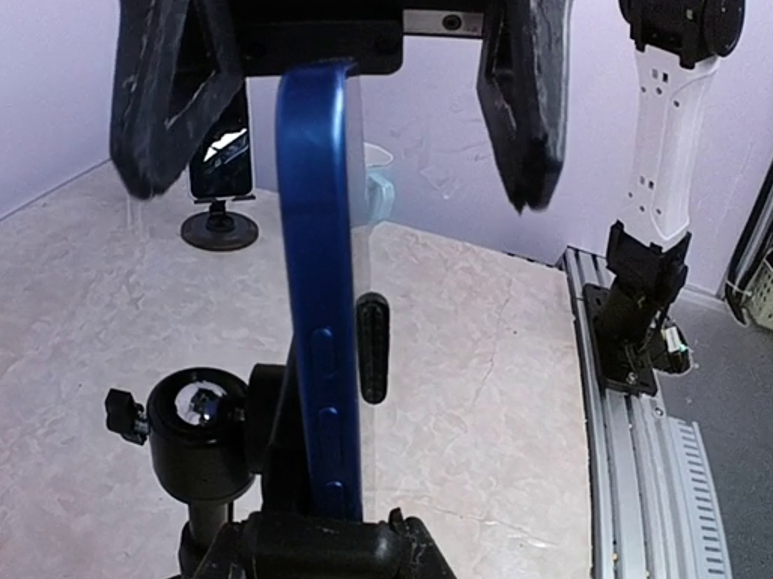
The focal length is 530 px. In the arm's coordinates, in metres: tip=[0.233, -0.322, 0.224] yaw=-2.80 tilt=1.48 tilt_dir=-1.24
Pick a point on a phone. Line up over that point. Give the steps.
Phone: at (321, 166)
Where the gripper would land: (321, 542)
Gap right in the picture ≈ -0.009 m
Gap up in the picture ≈ 0.001 m
Picture right, in the arm's axes = (cos(yaw), sin(yaw)) = (cos(-2.80), sin(-2.80)) = (-0.942, -0.335)
Picture up, in the arm's axes = (-sin(yaw), cos(yaw)) = (0.335, -0.942)
Move = gap right × picture right + gap up × picture up = -0.009 × (-0.942, -0.335) + 0.001 × (0.335, -0.942) = (0.009, 0.002) m
New position = tip + move = (0.233, -0.322) + (0.009, 0.002) = (0.242, -0.320) m
Length of the move = √(0.009² + 0.002²) = 0.009 m
Already lined up (within 0.02 m)? 0.009 < 0.02, so yes
